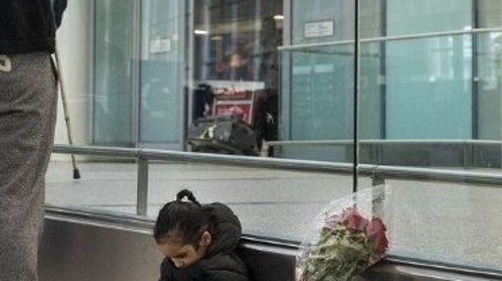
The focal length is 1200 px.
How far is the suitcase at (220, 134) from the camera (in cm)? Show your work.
Endpoints: (189, 137), (260, 141)
Real span ≈ 22.1 cm
Span in pixels = √((260 − 189)² + (141 − 137)²) = 71 px
Distance from the camera = focal length × real span ÷ span in pixels = 1200 × 22.1 ÷ 71 = 373.5 cm
